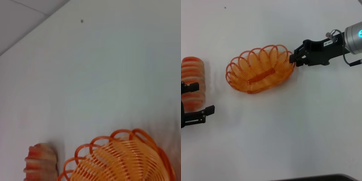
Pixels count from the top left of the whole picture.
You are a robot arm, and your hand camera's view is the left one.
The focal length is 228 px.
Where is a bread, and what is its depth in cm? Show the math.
Position in the image: (40, 164)
Edge pixels: (25, 161), (57, 161)
Apparent size = 57 - 25 = 32 px
Real size ≈ 4.8 cm
Distance from the camera = focal length * real size / apparent size = 228 * 4.8 / 32 = 34.2 cm
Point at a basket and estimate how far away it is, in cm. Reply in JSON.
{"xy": [123, 162], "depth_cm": 23.4}
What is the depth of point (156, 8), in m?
0.272
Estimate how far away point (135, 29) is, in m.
0.291
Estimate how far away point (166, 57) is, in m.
0.251
